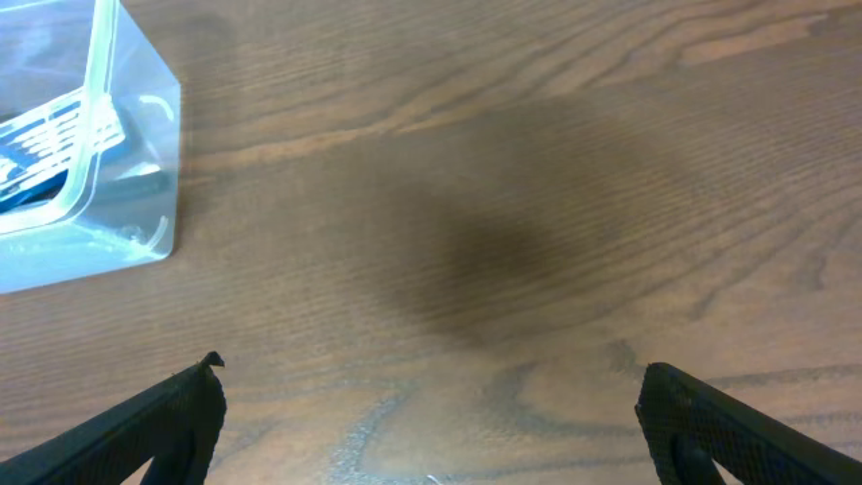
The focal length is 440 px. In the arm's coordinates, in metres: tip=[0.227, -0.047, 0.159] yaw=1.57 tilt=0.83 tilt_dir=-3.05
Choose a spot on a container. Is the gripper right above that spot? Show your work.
Container: pixel (88, 81)
Going straight down, the gripper lands at: (455, 417)
Offset right in the image ≈ -0.199 m
Offset up in the image ≈ 0.169 m
Image right, in the arm's axes = (cos(yaw), sin(yaw)) = (cos(1.57), sin(1.57)) = (0.001, 1.000)
Image up, in the arm's axes = (-sin(yaw), cos(yaw)) = (-1.000, 0.001)
Move = offset right · image right + offset up · image up = -0.199 · (0.001, 1.000) + 0.169 · (-1.000, 0.001) = (-0.169, -0.199) m
Target = tip + move = (0.227, -0.047) + (-0.169, -0.199) = (0.058, -0.246) m
Distance to move = √((-0.169)² + (-0.199)²) = 0.261 m
Lined up (within 0.02 m)? 0.261 ≥ 0.02, so no
